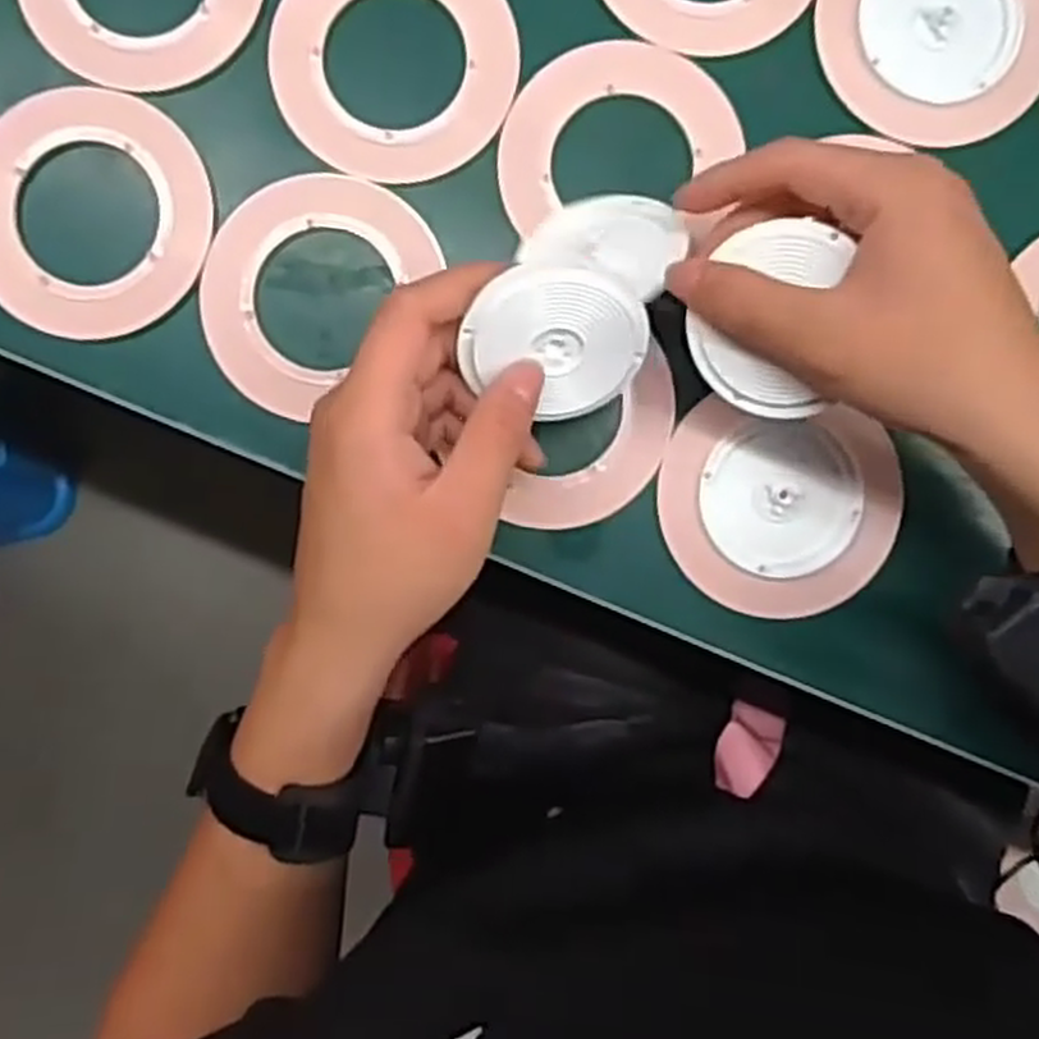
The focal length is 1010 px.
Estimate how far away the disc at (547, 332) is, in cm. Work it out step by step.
Opposite edges: (456, 343), (649, 343)
Real size ≈ 7.0 cm
Size in pixels = 649 − 456 = 193 px
Depth = focal length × real size ÷ size in pixels = 1010 × 7.0 ÷ 193 = 36.6 cm
